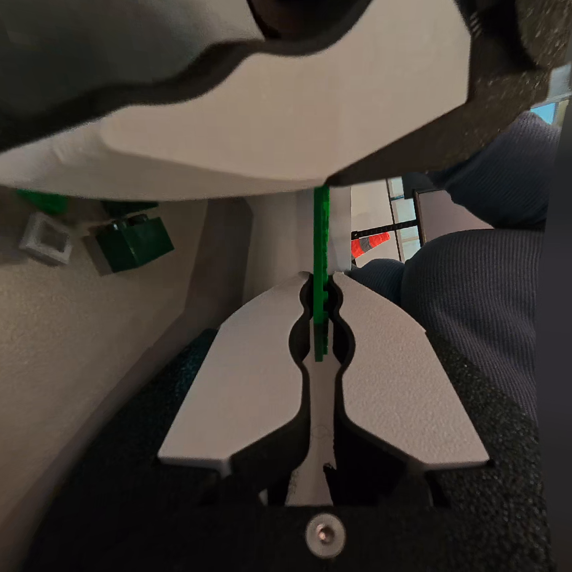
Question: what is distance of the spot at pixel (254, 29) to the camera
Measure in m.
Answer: 0.247

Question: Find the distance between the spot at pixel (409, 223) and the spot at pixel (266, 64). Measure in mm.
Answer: 1624

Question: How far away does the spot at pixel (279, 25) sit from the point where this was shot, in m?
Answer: 0.096

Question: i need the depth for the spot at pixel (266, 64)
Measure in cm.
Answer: 5.7

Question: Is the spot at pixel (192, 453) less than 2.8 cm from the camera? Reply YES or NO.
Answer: NO

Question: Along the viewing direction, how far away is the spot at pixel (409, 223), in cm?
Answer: 154.7

